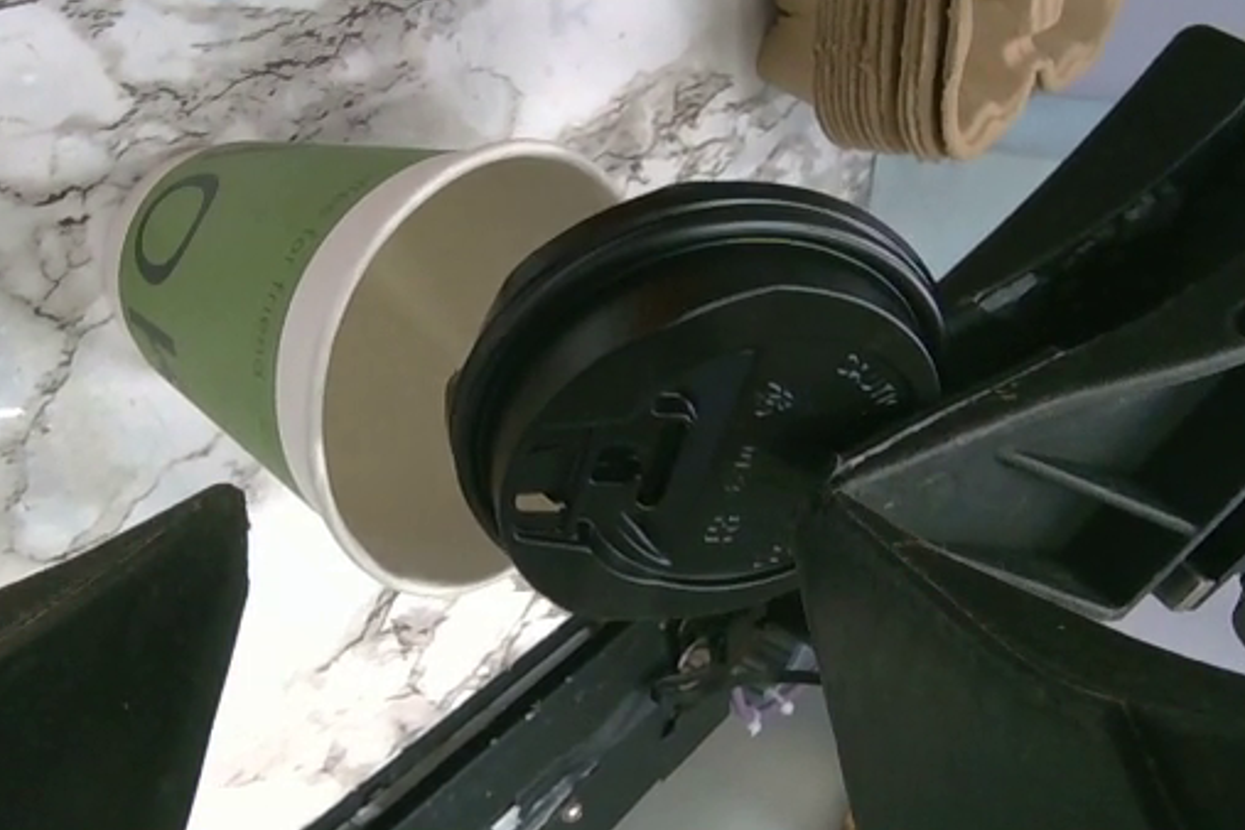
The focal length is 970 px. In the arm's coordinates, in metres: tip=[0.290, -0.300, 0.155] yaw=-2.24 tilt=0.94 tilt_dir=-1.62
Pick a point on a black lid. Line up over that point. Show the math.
Black lid: pixel (715, 401)
Where the gripper would land: (500, 499)
Error right in the picture ≈ 0.023 m
Error up in the picture ≈ 0.017 m
Picture right, in the arm's axes = (cos(yaw), sin(yaw)) = (cos(-2.24), sin(-2.24)) = (-0.620, -0.784)
Picture up, in the arm's axes = (-sin(yaw), cos(yaw)) = (0.784, -0.620)
Move = error right × picture right + error up × picture up = 0.023 × (-0.620, -0.784) + 0.017 × (0.784, -0.620) = (-0.001, -0.029) m
Goal = tip + move = (0.290, -0.300) + (-0.001, -0.029) = (0.289, -0.329) m
Distance to move = √((-0.001)² + (-0.029)²) = 0.029 m
Lined up before moving (within 0.02 m)? 0.029 ≥ 0.02, so no
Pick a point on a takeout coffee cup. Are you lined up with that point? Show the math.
Takeout coffee cup: pixel (249, 315)
Where the gripper would land: (500, 499)
Error right in the picture ≈ -0.009 m
Error up in the picture ≈ 0.021 m
Picture right, in the arm's axes = (cos(yaw), sin(yaw)) = (cos(-2.24), sin(-2.24)) = (-0.620, -0.784)
Picture up, in the arm's axes = (-sin(yaw), cos(yaw)) = (0.784, -0.620)
Move = error right × picture right + error up × picture up = -0.009 × (-0.620, -0.784) + 0.021 × (0.784, -0.620) = (0.022, -0.006) m
Goal = tip + move = (0.290, -0.300) + (0.022, -0.006) = (0.312, -0.306) m
Distance to move = √(0.022² + (-0.006)²) = 0.023 m
Lined up (within 0.02 m)? 0.023 ≥ 0.02, so no
